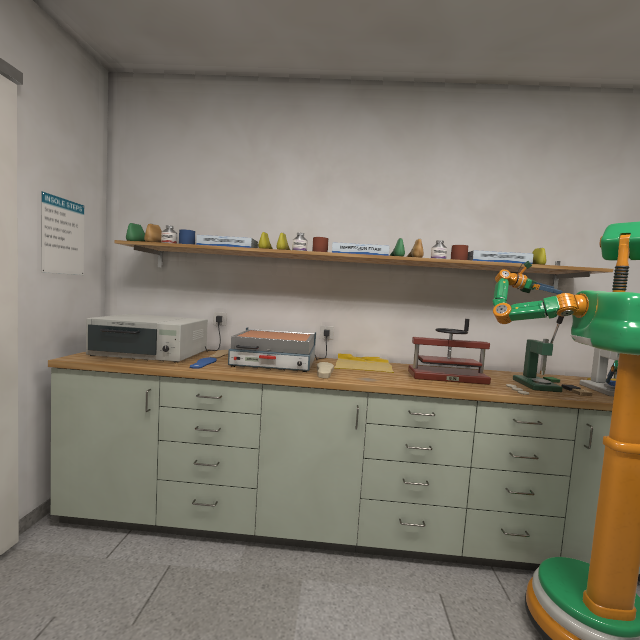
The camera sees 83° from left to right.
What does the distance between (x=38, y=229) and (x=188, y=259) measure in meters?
0.750

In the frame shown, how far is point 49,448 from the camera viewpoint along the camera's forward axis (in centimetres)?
196.0

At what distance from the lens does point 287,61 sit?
2013 mm

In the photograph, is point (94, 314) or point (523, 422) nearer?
point (523, 422)

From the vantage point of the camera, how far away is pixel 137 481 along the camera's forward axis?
1796mm

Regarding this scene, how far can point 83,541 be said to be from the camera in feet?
5.843

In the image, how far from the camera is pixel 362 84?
2143 mm

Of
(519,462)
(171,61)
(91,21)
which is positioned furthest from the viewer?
(171,61)

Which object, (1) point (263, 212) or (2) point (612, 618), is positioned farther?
(1) point (263, 212)

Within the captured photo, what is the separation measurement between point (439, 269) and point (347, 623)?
1795mm

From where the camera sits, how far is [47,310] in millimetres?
1884

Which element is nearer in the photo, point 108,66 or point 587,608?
point 587,608

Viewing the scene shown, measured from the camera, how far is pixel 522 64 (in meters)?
1.913

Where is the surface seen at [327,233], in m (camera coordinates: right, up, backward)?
(0.046, 0.529, -2.221)

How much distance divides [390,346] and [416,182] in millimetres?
999

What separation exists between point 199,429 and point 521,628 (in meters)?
1.577

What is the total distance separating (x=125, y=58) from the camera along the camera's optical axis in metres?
2.080

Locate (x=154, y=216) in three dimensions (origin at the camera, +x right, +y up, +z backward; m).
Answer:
(-1.037, 0.649, -2.276)

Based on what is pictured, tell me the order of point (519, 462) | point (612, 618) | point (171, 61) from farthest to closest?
point (171, 61) > point (519, 462) > point (612, 618)

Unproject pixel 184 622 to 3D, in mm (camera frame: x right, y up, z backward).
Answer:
(-519, -1158, -1390)

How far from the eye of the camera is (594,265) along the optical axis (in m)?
2.145

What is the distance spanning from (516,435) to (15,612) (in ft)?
7.128

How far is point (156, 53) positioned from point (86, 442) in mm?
2112
